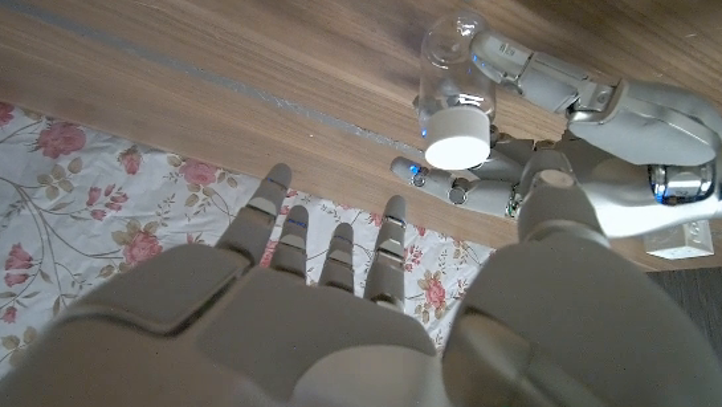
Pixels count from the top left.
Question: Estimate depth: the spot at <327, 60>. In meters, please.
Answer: Roughly 0.293 m from the viewpoint.

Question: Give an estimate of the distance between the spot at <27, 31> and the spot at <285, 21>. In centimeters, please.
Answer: They're about 29.5 cm apart.

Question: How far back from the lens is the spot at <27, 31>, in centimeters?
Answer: Looks like 32.6 cm.

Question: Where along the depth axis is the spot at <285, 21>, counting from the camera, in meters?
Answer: Maybe 0.262 m.

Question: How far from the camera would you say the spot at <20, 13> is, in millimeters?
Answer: I'd estimate 305 mm.

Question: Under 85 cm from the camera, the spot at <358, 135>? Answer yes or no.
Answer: Yes.

